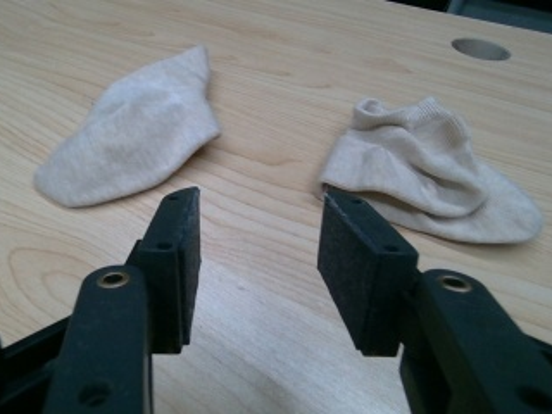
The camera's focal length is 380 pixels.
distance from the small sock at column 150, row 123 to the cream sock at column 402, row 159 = 0.132 m
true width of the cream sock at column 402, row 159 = 0.057 m
